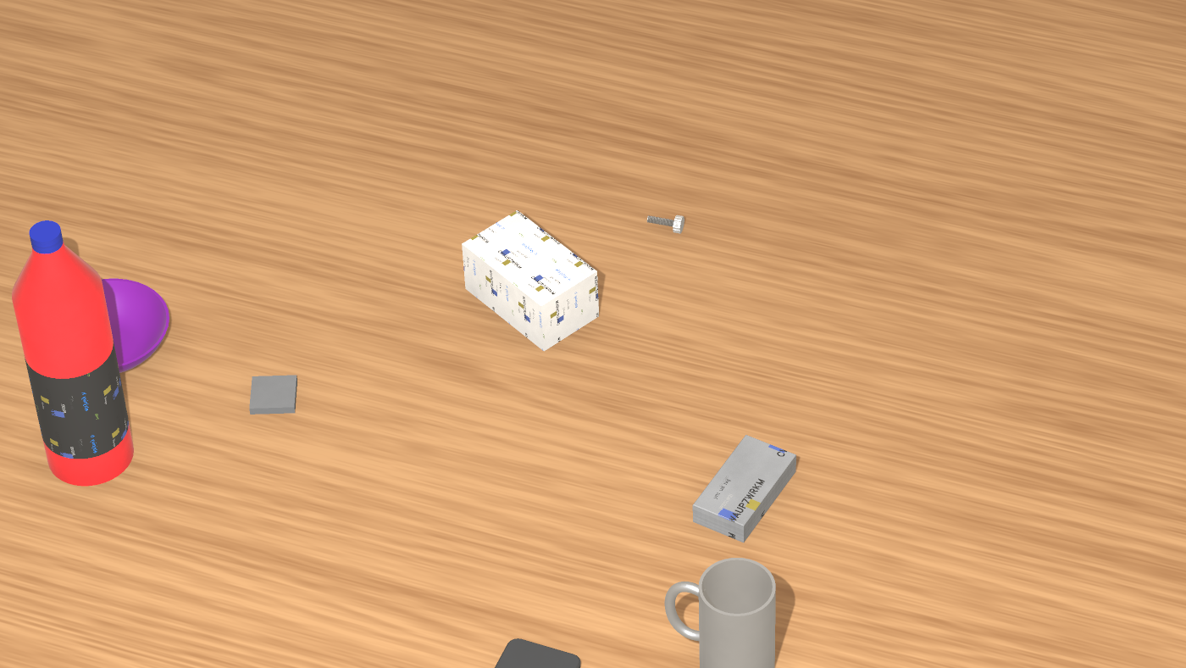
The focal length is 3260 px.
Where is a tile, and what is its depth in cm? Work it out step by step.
Position in the image: (273, 394)
Edges: (250, 395), (295, 394)
Size in the image = √((295 - 250)² + (395 - 394)²) = 45 px
Physical size ≈ 4.6 cm
Distance from the camera = focal length × physical size / size in the image = 3260 × 4.6 / 45 = 333.2 cm
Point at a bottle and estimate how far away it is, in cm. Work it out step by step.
Position in the image: (71, 362)
Edges: (25, 362), (113, 343)
Size in the image = √((113 - 25)² + (362 - 343)²) = 90 px
Physical size ≈ 8.7 cm
Distance from the camera = focal length × physical size / size in the image = 3260 × 8.7 / 90 = 315.1 cm
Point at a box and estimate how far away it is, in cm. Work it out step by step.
Position in the image: (744, 488)
Edges: (719, 469), (769, 506)
Size in the image = √((769 - 719)² + (506 - 469)²) = 62 px
Physical size ≈ 6.3 cm
Distance from the camera = focal length × physical size / size in the image = 3260 × 6.3 / 62 = 331.3 cm
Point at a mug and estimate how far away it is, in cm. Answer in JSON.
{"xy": [731, 615], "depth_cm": 299.7}
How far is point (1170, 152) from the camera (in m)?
3.598
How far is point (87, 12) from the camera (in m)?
3.833
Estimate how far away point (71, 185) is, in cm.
361.8
